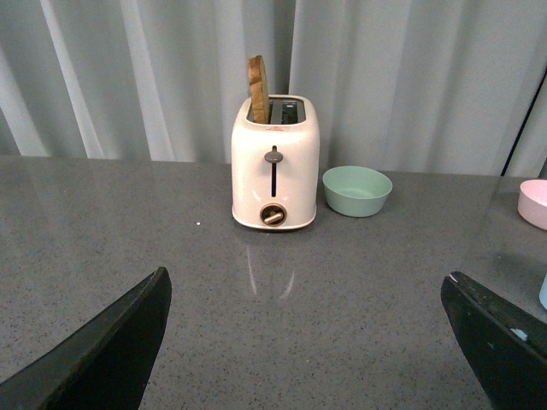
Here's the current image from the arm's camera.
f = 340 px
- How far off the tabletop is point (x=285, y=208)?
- Roughly 0.057 meters.
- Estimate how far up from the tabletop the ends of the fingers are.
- Roughly 0.240 meters.
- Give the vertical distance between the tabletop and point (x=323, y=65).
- Roughly 0.216 meters.
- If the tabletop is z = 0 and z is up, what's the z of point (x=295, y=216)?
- Roughly 0.040 meters.
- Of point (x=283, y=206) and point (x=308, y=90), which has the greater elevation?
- Point (x=308, y=90).
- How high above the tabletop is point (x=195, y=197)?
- Roughly 0.000 meters.
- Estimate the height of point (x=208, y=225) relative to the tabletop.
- Roughly 0.000 meters.
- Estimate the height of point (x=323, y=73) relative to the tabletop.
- Roughly 0.200 meters.
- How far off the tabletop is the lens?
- Roughly 0.311 meters.
